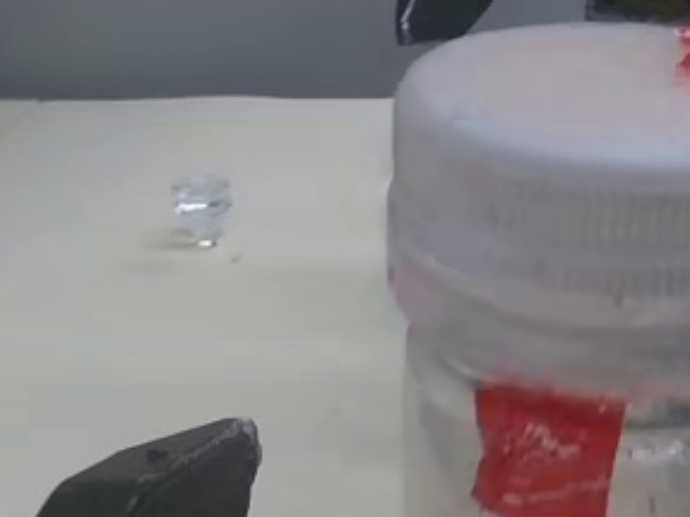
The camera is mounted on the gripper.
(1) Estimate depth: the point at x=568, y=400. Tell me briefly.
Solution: The camera sees the point at x=568, y=400 at a depth of 0.071 m.
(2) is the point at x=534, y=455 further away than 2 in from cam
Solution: yep
